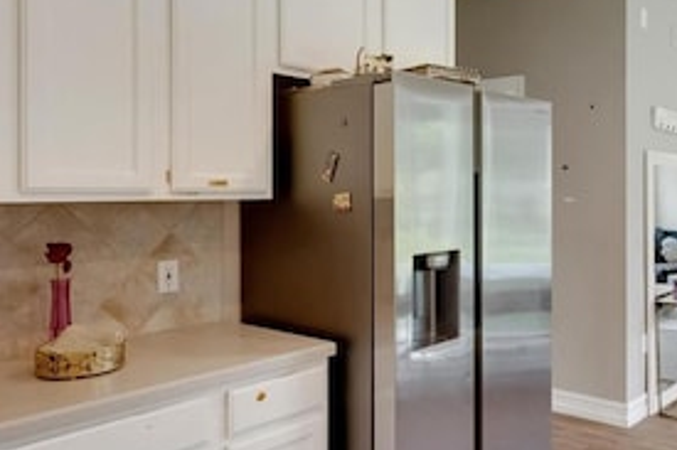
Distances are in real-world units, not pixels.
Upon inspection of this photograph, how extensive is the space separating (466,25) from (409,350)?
2.88 metres

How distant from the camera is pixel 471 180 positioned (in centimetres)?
236

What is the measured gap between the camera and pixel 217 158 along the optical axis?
2.30m

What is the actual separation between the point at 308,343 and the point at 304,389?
15 centimetres

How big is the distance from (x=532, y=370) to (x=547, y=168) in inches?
33.0

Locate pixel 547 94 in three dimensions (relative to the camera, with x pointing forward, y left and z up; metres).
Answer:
(3.90, -1.32, 0.82)

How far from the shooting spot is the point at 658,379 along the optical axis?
3.83 m

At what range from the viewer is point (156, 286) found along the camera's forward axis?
8.33 ft

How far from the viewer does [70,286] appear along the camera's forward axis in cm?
232

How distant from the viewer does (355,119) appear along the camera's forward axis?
2.18 metres

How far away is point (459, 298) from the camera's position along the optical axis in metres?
2.34

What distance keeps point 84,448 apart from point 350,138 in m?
1.09

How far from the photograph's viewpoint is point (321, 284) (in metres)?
2.35

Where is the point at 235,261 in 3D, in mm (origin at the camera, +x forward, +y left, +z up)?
(2703, 351, -131)

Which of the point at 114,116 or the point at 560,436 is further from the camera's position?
the point at 560,436

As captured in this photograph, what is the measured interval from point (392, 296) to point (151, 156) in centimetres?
83

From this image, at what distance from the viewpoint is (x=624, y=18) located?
3.48 m

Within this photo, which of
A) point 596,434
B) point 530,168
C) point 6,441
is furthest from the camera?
point 596,434

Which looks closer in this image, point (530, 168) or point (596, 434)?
point (530, 168)

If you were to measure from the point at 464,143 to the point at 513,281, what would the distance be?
23.5 inches

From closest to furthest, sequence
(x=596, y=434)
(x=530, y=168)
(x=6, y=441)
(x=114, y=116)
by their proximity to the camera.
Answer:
(x=6, y=441) → (x=114, y=116) → (x=530, y=168) → (x=596, y=434)

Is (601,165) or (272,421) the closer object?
(272,421)

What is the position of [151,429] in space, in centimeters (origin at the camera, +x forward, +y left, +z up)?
(191, 44, -51)
